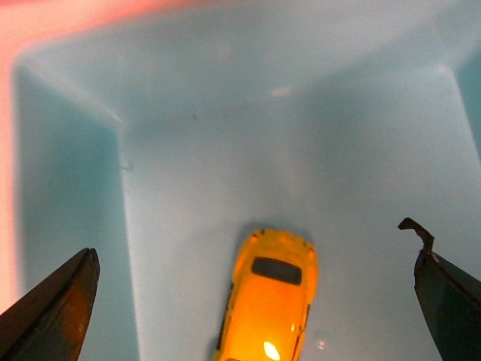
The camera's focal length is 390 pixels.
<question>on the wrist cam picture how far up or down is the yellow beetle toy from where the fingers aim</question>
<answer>9.2 cm down.</answer>
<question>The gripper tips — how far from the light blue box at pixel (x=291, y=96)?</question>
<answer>Distance is 16.8 cm.</answer>
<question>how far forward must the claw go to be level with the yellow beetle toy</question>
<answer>Still 5.5 cm.</answer>
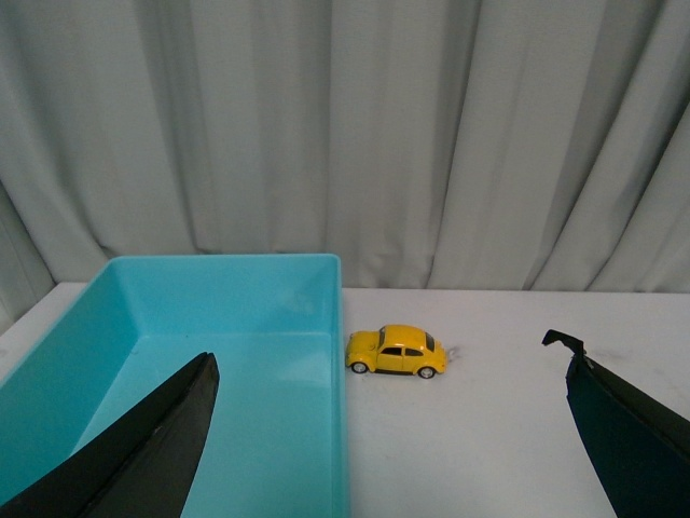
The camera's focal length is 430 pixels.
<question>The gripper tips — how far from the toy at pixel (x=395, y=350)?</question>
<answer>Distance is 33.9 cm.</answer>
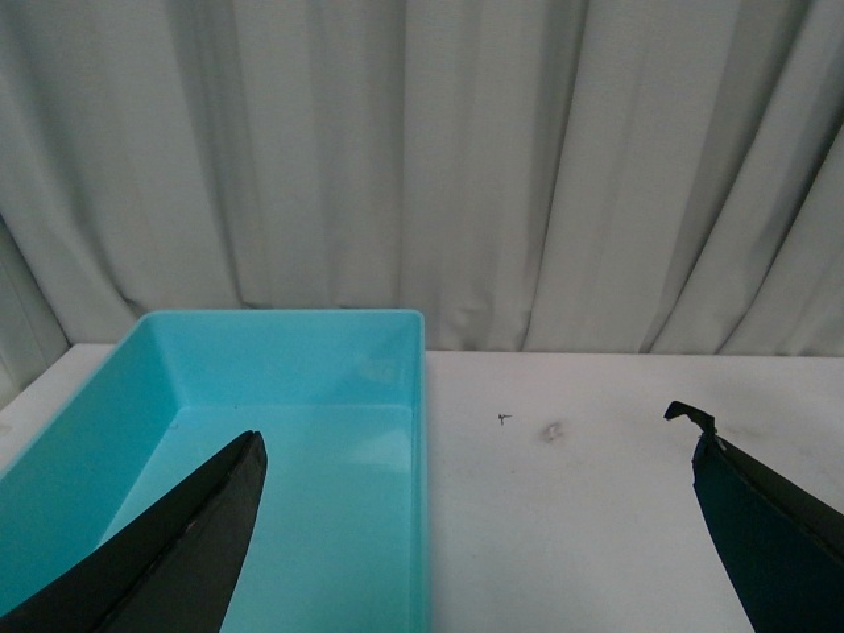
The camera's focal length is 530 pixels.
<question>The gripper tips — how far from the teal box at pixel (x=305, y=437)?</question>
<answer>Distance is 38.6 cm.</answer>
